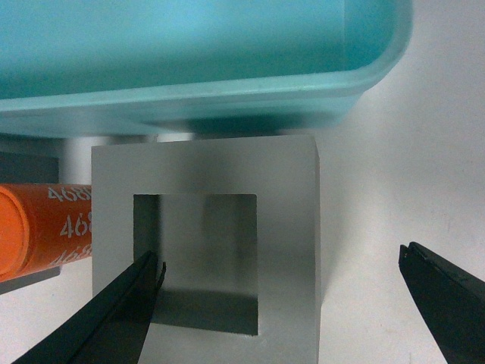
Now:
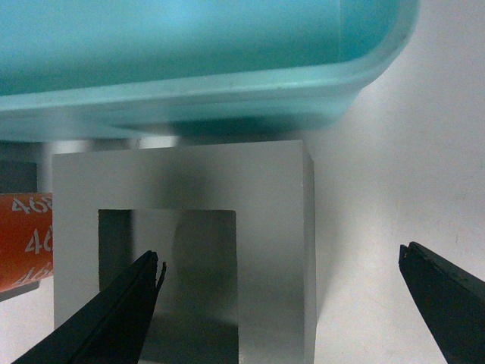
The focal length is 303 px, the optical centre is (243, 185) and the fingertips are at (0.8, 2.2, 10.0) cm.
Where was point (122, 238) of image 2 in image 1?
[154, 219]
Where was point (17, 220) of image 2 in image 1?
[52, 207]
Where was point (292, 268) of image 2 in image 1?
[307, 245]
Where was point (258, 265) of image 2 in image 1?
[276, 243]
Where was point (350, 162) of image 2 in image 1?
[353, 157]
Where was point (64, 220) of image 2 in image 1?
[102, 204]
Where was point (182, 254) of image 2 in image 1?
[206, 233]
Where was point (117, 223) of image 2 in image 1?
[150, 206]
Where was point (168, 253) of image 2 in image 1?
[194, 233]
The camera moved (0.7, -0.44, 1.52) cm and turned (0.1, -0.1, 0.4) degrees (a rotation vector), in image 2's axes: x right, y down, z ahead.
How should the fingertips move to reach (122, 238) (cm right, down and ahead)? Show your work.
In image 1: (154, 219)
Lens distortion: small
With the camera's turn undone = (154, 219) rotated by (-0.1, 0.1, -0.4) degrees = (155, 220)
Disparity in x = 155 − 122 = 33 px
Pixels from centre = 155 − 243 = -88 px
Depth = (focal length × move right − pixels from centre × move ahead) ÷ disparity = (303 × 0.7 − (-88) × 1.52) ÷ 33 = (212.1 − (-133.76)) ÷ 33 = 345.86 ÷ 33 = 10.5 cm
Right of the camera = (x − centre x) × depth ÷ focal length = (122 − 243) × 10.5 ÷ 303 = -4.2 cm
Down from the camera = (y − centre y) × depth ÷ focal length = (238 − 185) × 10.5 ÷ 303 = 1.8 cm
From the fingertips = (right, down, depth) − fingertips = (-4.2, 1.8, 10.5) − (0.8, 2.2, 10.0) = (-5.0, -0.4, 0.5) cm
Would closing now pinch that exact spot? no
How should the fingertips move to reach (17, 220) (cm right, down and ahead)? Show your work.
In image 1: (52, 207)
Lens distortion: small
With the camera's turn undone = (52, 207) rotated by (-0.1, 0.1, -0.4) degrees = (53, 209)
Disparity in x = 53 − 17 = 36 px
Pixels from centre = 53 − 243 = -190 px
Depth = (focal length × move right − pixels from centre × move ahead) ÷ disparity = (303 × 0.7 − (-190) × 1.52) ÷ 36 = (212.1 − (-288.8)) ÷ 36 = 500.9 ÷ 36 = 13.9 cm
Right of the camera = (x − centre x) × depth ÷ focal length = (17 − 243) × 13.9 ÷ 303 = -10.4 cm
Down from the camera = (y − centre y) × depth ÷ focal length = (220 − 185) × 13.9 ÷ 303 = 1.6 cm
From the fingertips = (right, down, depth) − fingertips = (-10.4, 1.6, 13.9) − (0.8, 2.2, 10.0) = (-11.2, -0.6, 3.9) cm
Would closing now pinch that exact spot? no
